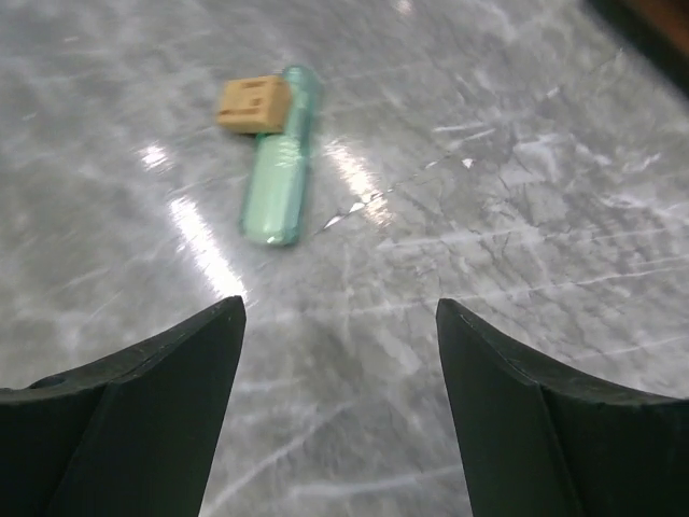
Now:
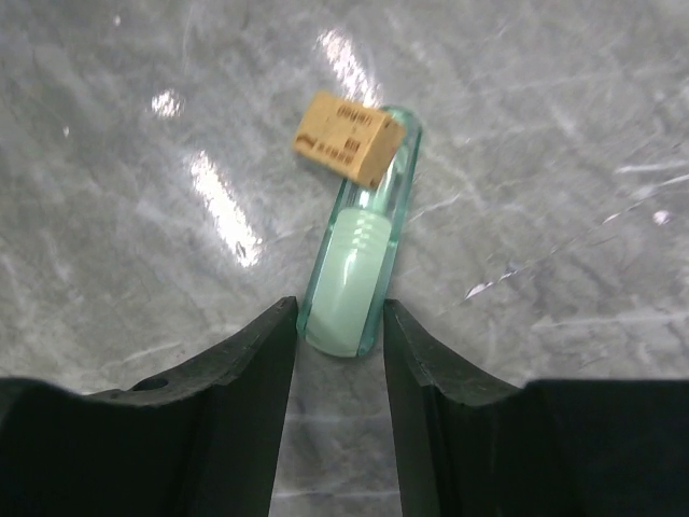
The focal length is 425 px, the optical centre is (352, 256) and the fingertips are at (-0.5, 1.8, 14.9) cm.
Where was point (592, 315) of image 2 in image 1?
[422, 236]
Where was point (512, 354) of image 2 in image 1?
[363, 269]
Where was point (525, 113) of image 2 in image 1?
[363, 93]
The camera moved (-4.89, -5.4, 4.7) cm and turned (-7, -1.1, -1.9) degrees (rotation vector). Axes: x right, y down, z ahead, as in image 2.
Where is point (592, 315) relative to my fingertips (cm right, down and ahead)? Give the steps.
In image 1: (422, 236)
Lens distortion: small
With the camera's turn undone = (422, 236) rotated by (7, 1.1, 1.9) degrees = (433, 186)
Shift in x = 433 - 592 = -159 px
Pixels from centre = 433 - 352 = 81 px
Depth = (focal length × move right - pixels from centre × move ahead) / shift = (425 × (-4.89) - 81 × 4.7) / (-159) = (-2078.25 - 380.7) / (-159) = -2458.95 / (-159) = 15.5 cm
Right of the camera = (x - centre x) × depth / focal length = (592 - 352) × 15.5 / 425 = 8.8 cm
Down from the camera = (y - centre y) × depth / focal length = (315 - 256) × 15.5 / 425 = 2.2 cm
Offset = (right, down, depth) - fingertips = (8.8, 2.2, 15.5) - (-0.5, 1.8, 14.9) = (9.3, 0.4, 0.6) cm
Between the fingers? no
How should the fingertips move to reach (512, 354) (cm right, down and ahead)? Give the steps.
In image 1: (363, 269)
Lens distortion: small
With the camera's turn undone = (363, 269) rotated by (7, 1.1, 1.9) degrees = (372, 217)
Shift in x = 372 - 512 = -140 px
Pixels from centre = 372 - 352 = 20 px
Depth = (focal length × move right - pixels from centre × move ahead) / shift = (425 × (-4.89) - 20 × 4.7) / (-140) = (-2078.25 - 94) / (-140) = -2172.25 / (-140) = 15.5 cm
Right of the camera = (x - centre x) × depth / focal length = (512 - 352) × 15.5 / 425 = 5.8 cm
Down from the camera = (y - centre y) × depth / focal length = (354 - 256) × 15.5 / 425 = 3.6 cm
Offset = (right, down, depth) - fingertips = (5.8, 3.6, 15.5) - (-0.5, 1.8, 14.9) = (6.3, 1.8, 0.6) cm
Between the fingers? no
